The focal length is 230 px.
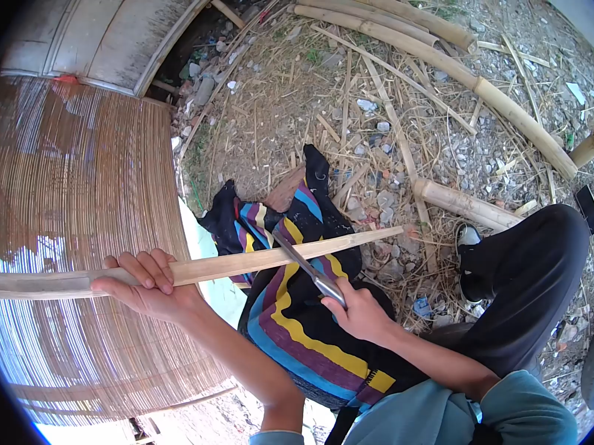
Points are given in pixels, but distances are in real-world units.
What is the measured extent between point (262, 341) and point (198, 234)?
1.128 meters

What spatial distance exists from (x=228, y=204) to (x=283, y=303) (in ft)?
2.510

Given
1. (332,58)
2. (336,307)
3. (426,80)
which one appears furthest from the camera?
(332,58)

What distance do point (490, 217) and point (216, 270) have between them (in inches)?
27.17

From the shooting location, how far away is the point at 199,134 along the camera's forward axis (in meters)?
1.389

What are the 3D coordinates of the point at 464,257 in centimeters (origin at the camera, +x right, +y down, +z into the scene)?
(47.8, 10.7, 52.2)

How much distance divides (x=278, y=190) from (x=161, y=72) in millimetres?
2111

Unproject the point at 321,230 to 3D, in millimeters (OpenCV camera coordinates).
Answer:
(84, 26, 780)

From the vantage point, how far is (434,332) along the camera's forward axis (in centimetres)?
55.1

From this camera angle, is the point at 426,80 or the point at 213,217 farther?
the point at 213,217

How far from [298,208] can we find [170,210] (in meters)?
0.937

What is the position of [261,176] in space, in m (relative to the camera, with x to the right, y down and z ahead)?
(-0.174, -0.222, 1.092)

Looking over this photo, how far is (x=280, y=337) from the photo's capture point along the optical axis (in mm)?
412

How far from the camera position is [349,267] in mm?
701

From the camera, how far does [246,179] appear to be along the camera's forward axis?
3.751ft

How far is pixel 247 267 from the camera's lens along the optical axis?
0.294 m

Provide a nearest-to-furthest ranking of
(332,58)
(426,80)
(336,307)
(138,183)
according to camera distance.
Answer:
(336,307)
(426,80)
(332,58)
(138,183)

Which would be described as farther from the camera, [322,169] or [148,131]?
[148,131]

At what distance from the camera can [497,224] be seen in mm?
468

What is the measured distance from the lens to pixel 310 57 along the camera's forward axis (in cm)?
89.9

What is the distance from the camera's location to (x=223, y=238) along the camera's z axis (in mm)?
1099

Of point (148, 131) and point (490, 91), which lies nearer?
point (490, 91)

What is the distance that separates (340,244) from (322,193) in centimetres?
40.2
